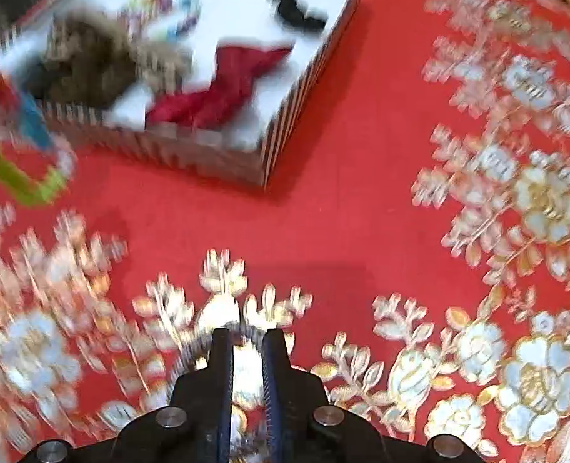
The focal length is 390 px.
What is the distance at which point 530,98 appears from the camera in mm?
234

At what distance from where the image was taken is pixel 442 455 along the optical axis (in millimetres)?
63

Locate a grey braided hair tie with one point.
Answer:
[196,350]

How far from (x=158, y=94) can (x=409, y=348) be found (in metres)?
0.221

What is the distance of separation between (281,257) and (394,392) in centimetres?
8.5

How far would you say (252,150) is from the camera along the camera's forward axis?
0.574 feet

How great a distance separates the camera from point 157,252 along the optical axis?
198 mm

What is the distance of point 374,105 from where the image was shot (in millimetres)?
236

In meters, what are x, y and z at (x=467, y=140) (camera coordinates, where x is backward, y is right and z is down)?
(-0.218, 0.115, -0.057)

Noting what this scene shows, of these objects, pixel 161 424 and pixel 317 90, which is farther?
pixel 317 90

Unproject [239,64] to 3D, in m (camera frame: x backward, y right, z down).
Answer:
(-0.230, -0.027, -0.107)

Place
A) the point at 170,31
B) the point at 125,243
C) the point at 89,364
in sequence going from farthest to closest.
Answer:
the point at 170,31, the point at 125,243, the point at 89,364

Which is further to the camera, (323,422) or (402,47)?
(402,47)

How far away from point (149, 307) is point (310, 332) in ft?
0.267

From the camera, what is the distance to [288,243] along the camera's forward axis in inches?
7.67

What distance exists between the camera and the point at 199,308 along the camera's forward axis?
182mm

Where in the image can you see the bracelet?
(18, 138)

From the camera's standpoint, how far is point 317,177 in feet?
0.698

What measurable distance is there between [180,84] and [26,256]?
0.519 ft
